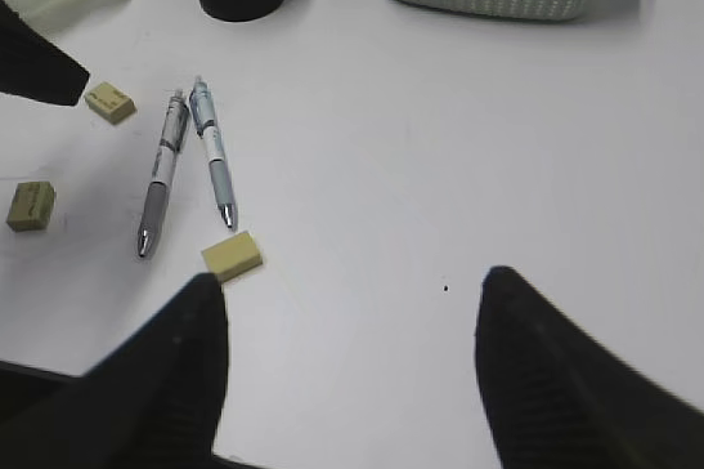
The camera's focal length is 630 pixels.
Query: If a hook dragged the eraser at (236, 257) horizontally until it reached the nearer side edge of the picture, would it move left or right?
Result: left
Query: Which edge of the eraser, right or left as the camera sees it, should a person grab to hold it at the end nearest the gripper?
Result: right
